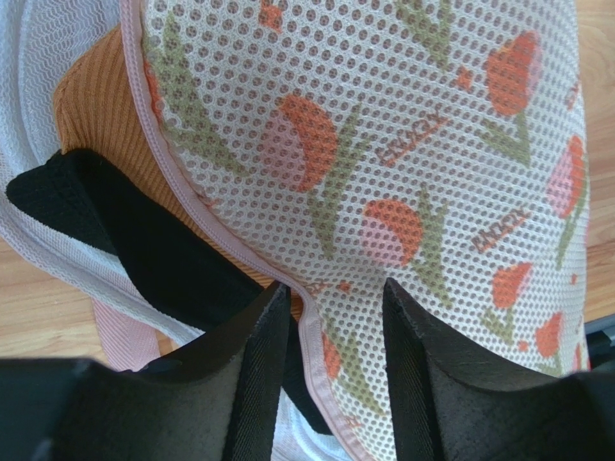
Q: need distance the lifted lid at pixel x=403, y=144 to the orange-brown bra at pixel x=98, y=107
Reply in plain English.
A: From the lifted lid at pixel x=403, y=144 to the orange-brown bra at pixel x=98, y=107 it is 0.085 meters.
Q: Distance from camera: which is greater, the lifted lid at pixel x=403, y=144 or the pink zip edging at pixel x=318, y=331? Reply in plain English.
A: Of the pair the lifted lid at pixel x=403, y=144 and the pink zip edging at pixel x=318, y=331, the one farther out is the pink zip edging.
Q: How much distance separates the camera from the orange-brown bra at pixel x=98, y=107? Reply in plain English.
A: From where the picture was taken, the orange-brown bra at pixel x=98, y=107 is about 0.112 meters away.
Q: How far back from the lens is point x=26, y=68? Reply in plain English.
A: In this image, the depth of point x=26, y=68 is roughly 0.120 meters.
